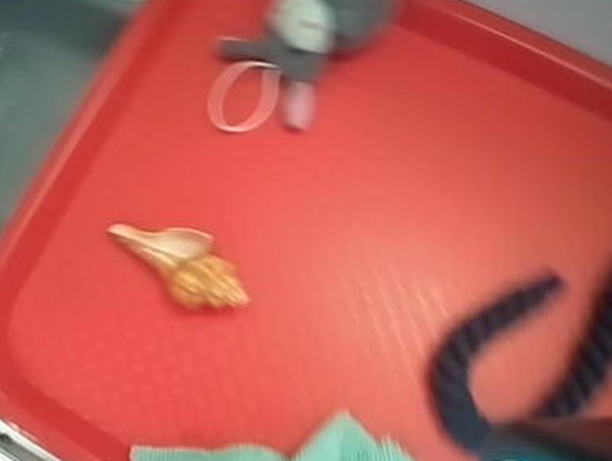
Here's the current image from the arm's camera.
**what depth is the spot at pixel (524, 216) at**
~26.1 cm

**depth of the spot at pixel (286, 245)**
~25.7 cm

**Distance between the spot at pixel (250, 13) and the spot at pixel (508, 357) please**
~21.8 cm

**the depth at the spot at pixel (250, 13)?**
~28.9 cm

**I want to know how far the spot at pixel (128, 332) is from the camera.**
~24.7 cm

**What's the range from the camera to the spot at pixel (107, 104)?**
~26.8 cm

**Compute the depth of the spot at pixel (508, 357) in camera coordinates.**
~24.3 cm

